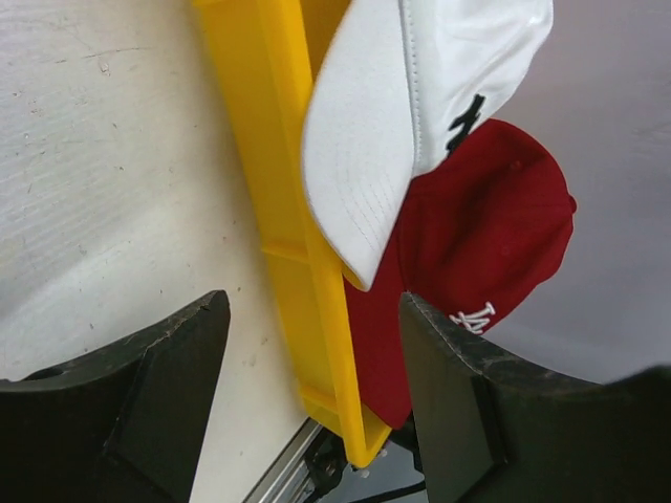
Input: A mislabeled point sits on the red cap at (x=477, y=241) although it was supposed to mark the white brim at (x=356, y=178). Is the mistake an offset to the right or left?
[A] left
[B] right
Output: [B] right
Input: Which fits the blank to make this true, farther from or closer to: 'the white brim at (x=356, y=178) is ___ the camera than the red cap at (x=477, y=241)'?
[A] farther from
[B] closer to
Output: [B] closer to
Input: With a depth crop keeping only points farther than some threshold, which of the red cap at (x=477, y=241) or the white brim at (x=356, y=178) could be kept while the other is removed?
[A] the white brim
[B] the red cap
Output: [B] the red cap
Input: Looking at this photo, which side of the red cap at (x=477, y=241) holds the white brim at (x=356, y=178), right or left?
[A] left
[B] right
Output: [A] left
